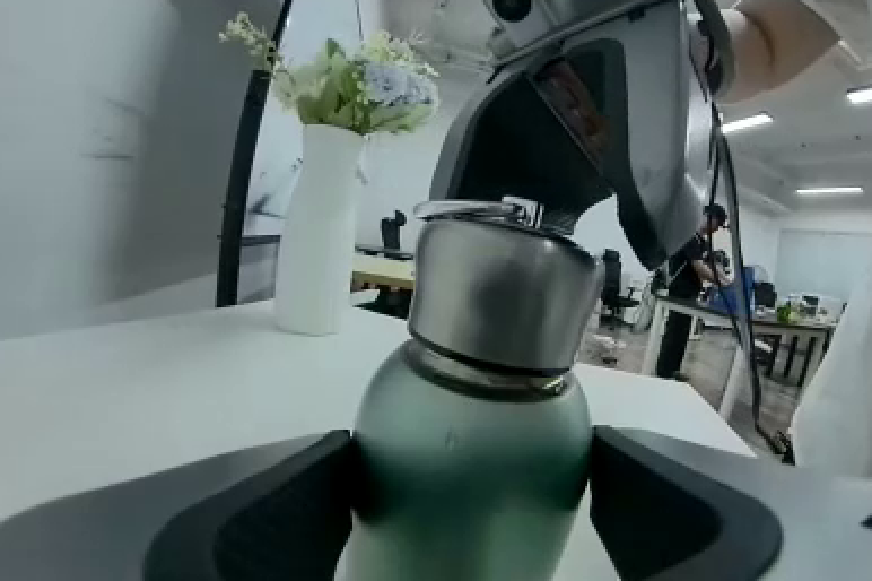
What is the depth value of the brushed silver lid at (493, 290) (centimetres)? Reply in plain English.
Somewhere near 8.8 centimeters.
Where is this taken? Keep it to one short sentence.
It's at a white table in an indoor workspace that looks like an office or lab.
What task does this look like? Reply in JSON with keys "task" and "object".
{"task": "holding the bottle with one gripper while another works at its cap, possibly to open or close it", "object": "green bottle with silver metal cap"}
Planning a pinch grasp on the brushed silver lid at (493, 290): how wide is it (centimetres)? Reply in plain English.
Around 5.2 centimeters across.
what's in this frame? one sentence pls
A gripper's two dark jaws are around a green bottle with a silver metal cap, with a second gripper-like device at the cap, a white vase of flowers on a white table, and a person working in the background.
